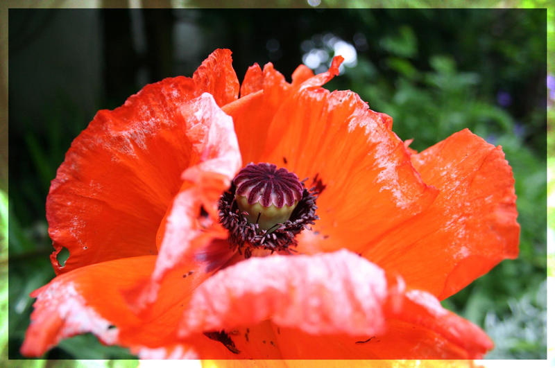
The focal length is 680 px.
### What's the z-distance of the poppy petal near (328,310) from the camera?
15.2 cm

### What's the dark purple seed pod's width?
2.1 cm

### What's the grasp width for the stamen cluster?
3.0 cm

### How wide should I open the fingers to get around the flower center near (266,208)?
3.1 cm

